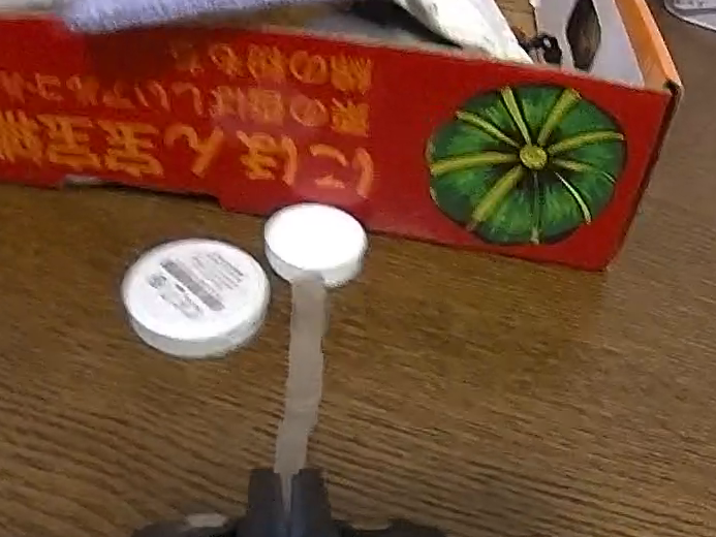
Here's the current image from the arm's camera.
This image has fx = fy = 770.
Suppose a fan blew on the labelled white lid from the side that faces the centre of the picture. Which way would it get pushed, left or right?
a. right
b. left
b. left

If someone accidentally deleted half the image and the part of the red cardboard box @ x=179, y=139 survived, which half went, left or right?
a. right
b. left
a. right

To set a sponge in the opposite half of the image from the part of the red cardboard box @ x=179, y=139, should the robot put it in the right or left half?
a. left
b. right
b. right

